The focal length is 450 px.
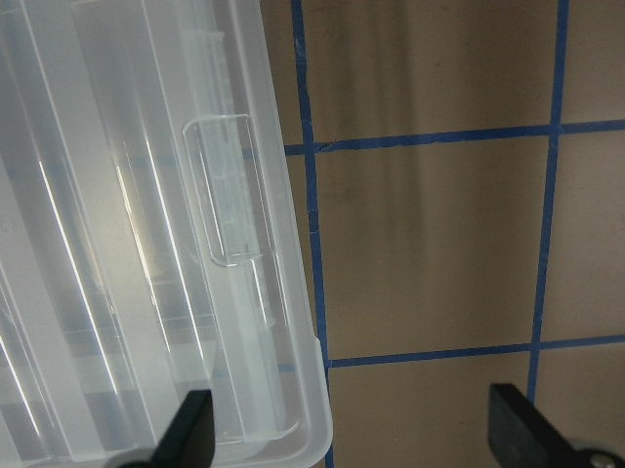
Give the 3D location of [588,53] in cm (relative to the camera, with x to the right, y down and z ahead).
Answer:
(25.2, -16.7, 41.6)

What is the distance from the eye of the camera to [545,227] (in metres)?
0.466

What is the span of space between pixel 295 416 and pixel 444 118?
0.296 meters

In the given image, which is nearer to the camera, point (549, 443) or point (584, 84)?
point (549, 443)

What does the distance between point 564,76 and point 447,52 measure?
0.114m

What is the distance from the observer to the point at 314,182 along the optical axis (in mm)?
442

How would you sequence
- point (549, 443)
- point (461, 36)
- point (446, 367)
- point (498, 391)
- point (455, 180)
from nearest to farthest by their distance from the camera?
point (549, 443)
point (498, 391)
point (461, 36)
point (455, 180)
point (446, 367)

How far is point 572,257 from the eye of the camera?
478mm

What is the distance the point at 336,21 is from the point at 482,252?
10.54 inches

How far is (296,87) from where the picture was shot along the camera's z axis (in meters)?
0.415

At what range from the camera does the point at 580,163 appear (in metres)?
0.447

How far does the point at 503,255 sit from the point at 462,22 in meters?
0.232

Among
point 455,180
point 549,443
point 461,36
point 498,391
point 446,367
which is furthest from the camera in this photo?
point 446,367

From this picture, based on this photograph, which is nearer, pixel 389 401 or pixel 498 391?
pixel 498 391

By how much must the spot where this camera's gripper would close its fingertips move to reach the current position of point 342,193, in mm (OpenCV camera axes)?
(15, -98, 286)

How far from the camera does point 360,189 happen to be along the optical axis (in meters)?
0.446

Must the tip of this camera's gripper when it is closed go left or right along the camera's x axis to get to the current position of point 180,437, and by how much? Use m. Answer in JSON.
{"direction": "left", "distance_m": 0.046}

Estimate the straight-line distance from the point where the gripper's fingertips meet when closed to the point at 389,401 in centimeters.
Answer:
39.5

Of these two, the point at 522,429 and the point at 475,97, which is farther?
the point at 475,97

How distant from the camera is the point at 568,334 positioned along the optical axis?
0.506 meters

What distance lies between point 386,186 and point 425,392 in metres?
0.248

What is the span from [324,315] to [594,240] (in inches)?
11.52

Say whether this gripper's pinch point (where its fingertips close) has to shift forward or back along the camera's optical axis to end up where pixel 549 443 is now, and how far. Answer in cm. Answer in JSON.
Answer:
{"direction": "back", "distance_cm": 4.9}

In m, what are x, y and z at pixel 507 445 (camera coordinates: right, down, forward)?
(0.056, 0.061, 0.131)

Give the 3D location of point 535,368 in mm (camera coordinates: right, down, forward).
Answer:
(252, 153, 518)

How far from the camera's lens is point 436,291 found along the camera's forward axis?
1.585 ft

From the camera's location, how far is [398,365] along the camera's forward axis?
509 mm
